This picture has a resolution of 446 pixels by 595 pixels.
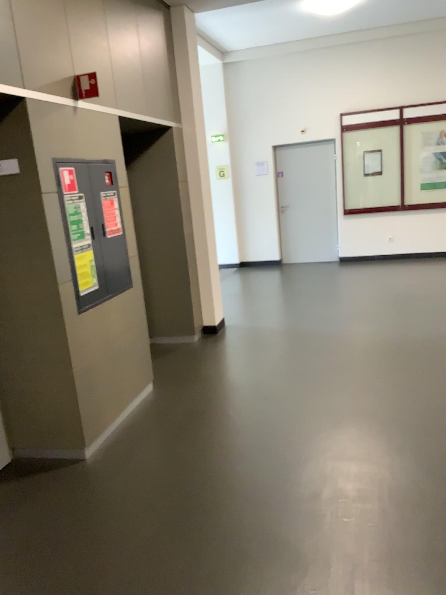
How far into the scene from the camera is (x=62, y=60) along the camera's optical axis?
2881mm

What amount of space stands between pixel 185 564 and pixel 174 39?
422 cm

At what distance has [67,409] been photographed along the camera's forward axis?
297 cm

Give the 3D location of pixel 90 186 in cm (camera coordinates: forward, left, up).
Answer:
(317, 83, 67)

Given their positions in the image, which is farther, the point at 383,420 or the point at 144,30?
the point at 144,30

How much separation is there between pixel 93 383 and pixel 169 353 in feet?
5.48

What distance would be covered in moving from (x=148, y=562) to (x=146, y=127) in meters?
3.43

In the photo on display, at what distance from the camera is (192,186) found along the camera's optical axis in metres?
4.90

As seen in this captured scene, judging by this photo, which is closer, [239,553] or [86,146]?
[239,553]

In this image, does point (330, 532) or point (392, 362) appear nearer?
point (330, 532)

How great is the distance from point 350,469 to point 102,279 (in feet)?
6.28

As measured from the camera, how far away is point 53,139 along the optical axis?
9.12 ft

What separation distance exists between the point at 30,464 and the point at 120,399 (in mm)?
715

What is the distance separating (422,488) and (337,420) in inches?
31.1

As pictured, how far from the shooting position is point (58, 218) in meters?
2.83

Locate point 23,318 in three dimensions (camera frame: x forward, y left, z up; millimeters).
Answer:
(2916, 1161, -160)

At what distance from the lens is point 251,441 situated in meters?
3.05

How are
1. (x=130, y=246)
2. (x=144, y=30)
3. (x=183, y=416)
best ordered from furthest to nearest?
(x=144, y=30) → (x=130, y=246) → (x=183, y=416)

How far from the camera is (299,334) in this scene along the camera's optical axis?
493 cm

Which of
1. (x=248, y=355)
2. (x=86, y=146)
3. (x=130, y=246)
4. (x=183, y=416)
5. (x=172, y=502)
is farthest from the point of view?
(x=248, y=355)

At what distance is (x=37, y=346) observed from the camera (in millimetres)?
2934

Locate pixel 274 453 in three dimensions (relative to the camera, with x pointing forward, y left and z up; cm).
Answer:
(290, -30, -94)

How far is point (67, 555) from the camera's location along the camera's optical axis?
7.40 feet
